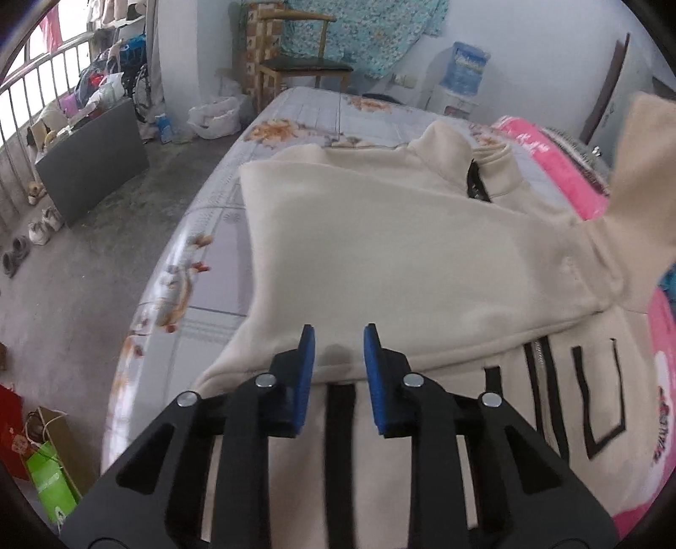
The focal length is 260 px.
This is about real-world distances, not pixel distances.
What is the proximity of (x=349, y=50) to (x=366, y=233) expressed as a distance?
180.8 centimetres

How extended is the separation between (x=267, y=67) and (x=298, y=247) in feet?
4.09

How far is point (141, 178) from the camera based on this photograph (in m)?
0.94

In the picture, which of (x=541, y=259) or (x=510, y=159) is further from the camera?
(x=510, y=159)

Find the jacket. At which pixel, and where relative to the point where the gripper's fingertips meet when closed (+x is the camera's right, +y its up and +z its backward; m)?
(380, 237), offset (0.030, 0.058, -0.056)

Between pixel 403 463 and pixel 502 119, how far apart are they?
37.82 inches

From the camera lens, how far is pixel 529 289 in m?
0.19

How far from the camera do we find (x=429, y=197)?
23.6 cm

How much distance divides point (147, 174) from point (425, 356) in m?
1.40

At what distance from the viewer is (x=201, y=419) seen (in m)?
0.06

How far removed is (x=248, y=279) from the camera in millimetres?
172

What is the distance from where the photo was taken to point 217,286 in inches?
6.48

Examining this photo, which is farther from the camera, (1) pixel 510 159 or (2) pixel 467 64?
(2) pixel 467 64

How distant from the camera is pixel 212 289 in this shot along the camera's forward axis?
0.16m

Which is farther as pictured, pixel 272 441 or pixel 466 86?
pixel 466 86

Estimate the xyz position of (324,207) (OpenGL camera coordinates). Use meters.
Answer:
(-0.012, 0.047, -0.193)

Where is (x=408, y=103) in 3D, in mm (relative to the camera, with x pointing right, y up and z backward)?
(510, 1231, -1598)

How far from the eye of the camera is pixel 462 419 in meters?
0.06
